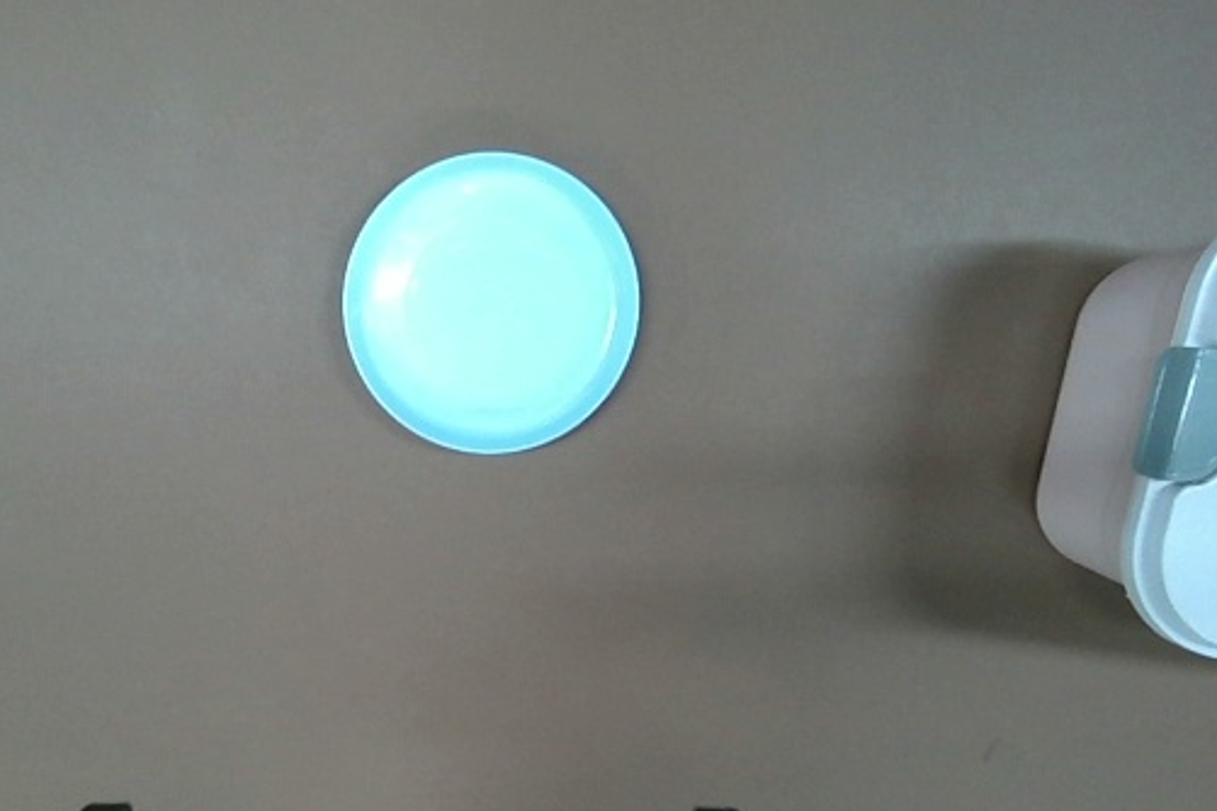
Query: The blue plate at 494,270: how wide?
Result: Approximately 0.18 m.
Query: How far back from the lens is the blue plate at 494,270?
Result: Approximately 0.59 m.
